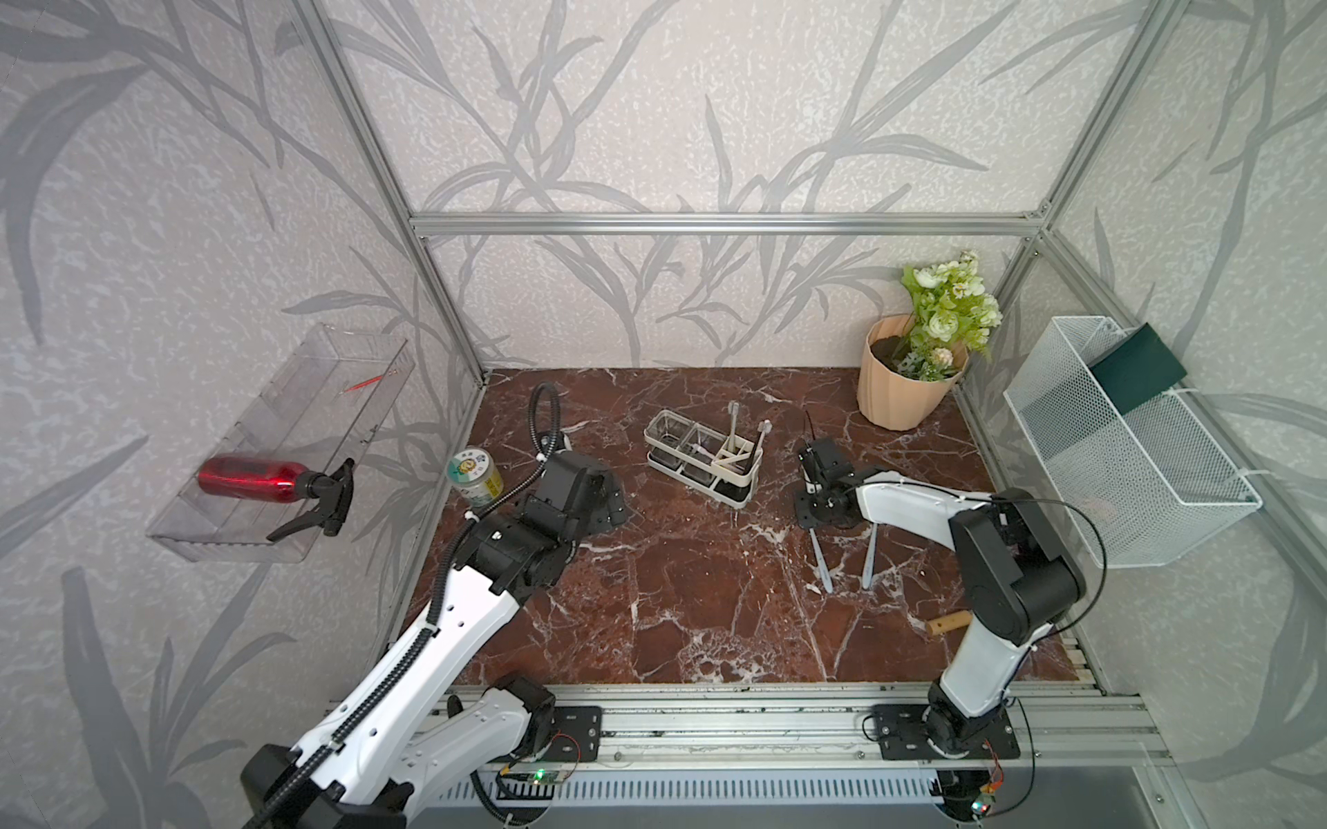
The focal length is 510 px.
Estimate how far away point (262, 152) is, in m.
0.663
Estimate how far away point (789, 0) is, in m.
0.727
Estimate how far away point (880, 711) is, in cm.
76.7
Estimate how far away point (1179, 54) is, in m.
0.719
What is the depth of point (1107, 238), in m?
0.844
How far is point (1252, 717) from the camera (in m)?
0.624
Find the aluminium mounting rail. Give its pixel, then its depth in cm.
(815, 727), 76.5 cm
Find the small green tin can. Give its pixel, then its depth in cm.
(473, 473), 95.1 cm
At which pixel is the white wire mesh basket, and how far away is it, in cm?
(1144, 492), 62.8 cm
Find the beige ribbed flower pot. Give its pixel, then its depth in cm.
(889, 397), 102.5 cm
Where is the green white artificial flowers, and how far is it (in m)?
(955, 318), 0.934 m
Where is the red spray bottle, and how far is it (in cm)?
(240, 477), 56.7 cm
